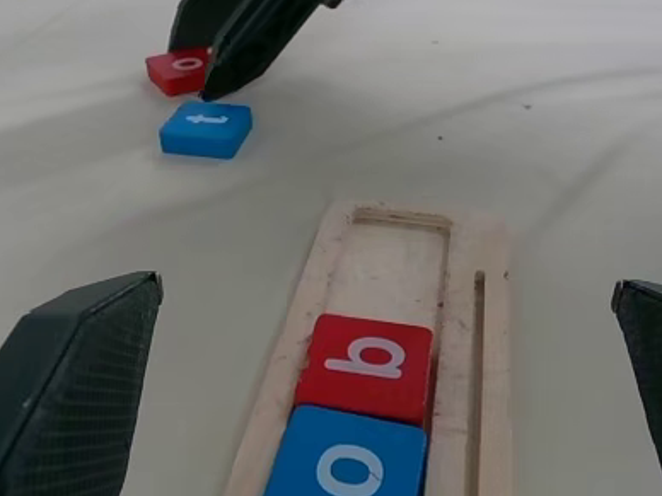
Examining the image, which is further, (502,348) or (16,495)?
(502,348)

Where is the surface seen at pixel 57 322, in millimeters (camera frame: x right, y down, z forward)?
(-30, 8, 74)

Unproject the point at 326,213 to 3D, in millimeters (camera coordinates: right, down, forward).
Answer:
(-1, -11, 222)

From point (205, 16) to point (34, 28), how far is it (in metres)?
0.129

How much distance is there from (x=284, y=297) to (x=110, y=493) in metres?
0.114

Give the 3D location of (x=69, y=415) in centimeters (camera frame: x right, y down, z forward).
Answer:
(-2.6, 1.7, 6.8)

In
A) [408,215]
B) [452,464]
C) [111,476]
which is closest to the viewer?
[111,476]

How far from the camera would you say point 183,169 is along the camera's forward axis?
25.6 cm

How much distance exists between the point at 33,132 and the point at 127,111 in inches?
1.54

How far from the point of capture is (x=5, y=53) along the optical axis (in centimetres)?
35.1

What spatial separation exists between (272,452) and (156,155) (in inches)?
6.13

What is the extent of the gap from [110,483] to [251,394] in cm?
8.5

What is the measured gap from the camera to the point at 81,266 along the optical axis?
20.7 centimetres

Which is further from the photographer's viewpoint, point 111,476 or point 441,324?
point 441,324

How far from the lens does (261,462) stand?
0.460ft

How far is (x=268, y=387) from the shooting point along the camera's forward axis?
0.159m

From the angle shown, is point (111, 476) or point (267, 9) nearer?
point (111, 476)

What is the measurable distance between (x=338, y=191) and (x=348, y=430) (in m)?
0.118

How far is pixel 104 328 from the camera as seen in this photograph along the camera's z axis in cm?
7.8

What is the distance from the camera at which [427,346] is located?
0.531 ft

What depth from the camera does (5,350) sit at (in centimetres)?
7.0

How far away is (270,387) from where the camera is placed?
15.9 cm

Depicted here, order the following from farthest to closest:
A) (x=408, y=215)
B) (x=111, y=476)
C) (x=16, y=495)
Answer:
1. (x=408, y=215)
2. (x=111, y=476)
3. (x=16, y=495)
